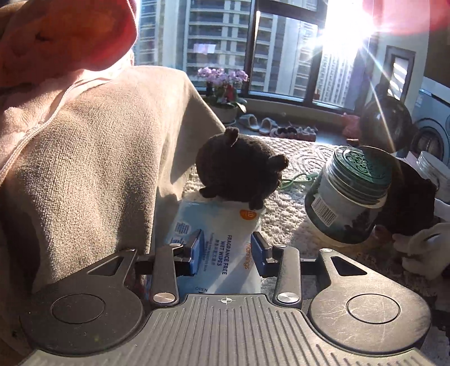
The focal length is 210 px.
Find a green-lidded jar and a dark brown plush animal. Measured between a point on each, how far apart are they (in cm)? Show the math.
Green-lidded jar: at (344, 201), depth ≈ 15.6 cm
Dark brown plush animal: at (236, 167), depth ≈ 18.9 cm
Gap in the image plane ≈ 9.5 cm
Depth gap = 18.9 − 15.6 = 3.3 cm
Total distance = √(gap in the image plane² + depth gap²) = √(9.5² + 3.3²) = 10.1 cm
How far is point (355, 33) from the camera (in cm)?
150.8
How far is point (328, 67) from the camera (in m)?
1.807
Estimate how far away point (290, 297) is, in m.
0.061
